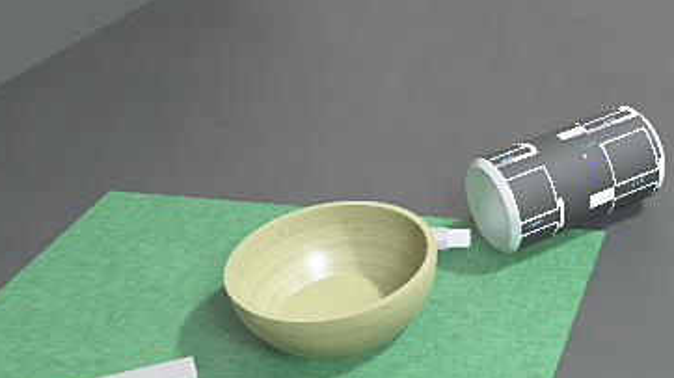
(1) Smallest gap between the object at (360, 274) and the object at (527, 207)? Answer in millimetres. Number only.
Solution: 48
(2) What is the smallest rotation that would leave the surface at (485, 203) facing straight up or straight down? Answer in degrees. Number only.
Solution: 90
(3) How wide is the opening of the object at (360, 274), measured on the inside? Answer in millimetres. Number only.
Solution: 121
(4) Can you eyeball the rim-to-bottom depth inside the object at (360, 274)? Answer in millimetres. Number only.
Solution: 42
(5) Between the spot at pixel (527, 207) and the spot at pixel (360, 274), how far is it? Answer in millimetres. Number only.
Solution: 120
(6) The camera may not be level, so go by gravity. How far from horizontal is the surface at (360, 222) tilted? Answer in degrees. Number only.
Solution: 77
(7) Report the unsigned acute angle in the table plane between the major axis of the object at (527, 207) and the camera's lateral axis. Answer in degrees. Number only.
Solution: 24
